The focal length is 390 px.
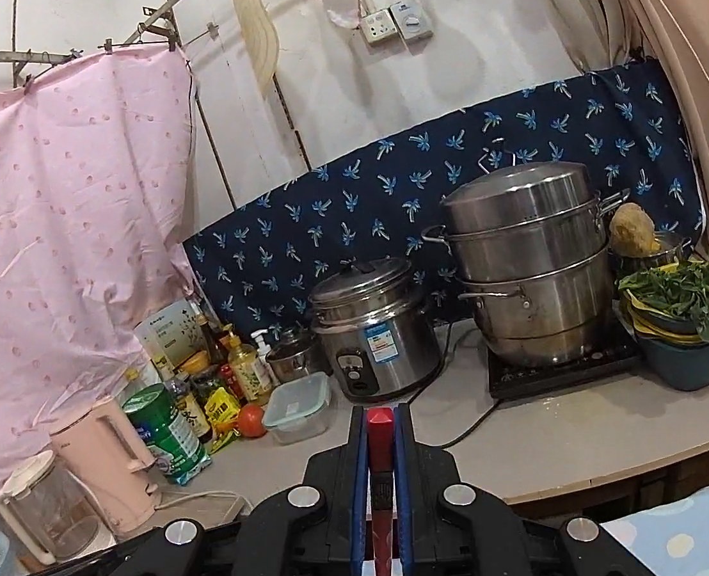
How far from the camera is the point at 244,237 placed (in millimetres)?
1126

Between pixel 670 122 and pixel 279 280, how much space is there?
113.5cm

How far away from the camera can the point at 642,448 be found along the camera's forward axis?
1.300 ft

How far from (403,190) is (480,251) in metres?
0.395

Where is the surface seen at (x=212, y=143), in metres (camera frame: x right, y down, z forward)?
(-0.468, -0.478, 1.181)

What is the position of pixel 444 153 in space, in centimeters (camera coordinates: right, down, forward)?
(21.0, -32.4, 89.5)

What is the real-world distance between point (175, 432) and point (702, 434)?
960 millimetres

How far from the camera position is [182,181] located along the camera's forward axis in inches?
45.75

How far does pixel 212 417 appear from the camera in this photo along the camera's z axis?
0.937 metres

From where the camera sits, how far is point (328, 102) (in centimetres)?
105.0

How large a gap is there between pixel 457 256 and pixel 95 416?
2.382ft

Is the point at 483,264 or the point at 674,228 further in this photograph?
the point at 674,228

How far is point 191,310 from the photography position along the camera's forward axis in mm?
1201

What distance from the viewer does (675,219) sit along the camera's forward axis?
66.9 cm

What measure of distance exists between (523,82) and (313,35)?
23.99 inches

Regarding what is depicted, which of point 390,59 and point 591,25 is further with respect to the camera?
point 390,59

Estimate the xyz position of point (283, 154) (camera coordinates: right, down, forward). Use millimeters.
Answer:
(-214, -400, 1130)

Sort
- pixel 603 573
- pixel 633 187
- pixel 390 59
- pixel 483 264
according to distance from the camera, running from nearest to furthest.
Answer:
pixel 603 573 → pixel 483 264 → pixel 633 187 → pixel 390 59

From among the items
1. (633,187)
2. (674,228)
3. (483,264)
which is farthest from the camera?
(633,187)

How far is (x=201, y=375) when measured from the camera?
97.9 centimetres

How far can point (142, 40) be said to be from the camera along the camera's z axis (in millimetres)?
971

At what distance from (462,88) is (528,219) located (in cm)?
59.6

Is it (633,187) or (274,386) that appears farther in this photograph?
(274,386)
